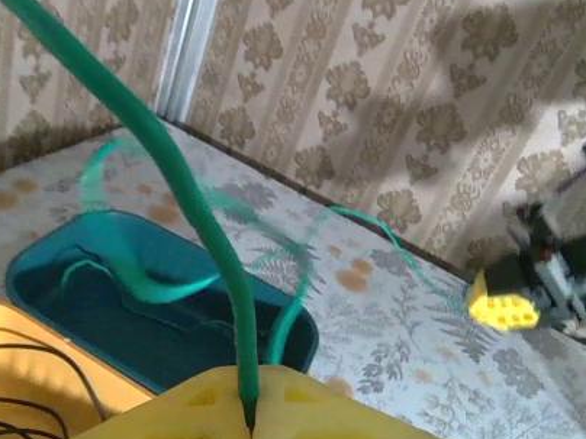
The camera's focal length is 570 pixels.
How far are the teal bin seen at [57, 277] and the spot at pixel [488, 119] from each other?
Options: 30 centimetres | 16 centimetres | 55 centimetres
55 centimetres
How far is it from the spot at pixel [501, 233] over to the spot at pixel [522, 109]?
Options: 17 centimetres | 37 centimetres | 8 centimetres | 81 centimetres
17 centimetres
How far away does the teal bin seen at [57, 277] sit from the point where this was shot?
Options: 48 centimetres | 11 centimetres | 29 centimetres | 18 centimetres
48 centimetres
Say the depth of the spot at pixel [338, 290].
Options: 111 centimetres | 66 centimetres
66 centimetres
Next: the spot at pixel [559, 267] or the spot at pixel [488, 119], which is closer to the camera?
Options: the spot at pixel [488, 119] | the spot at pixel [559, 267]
the spot at pixel [559, 267]
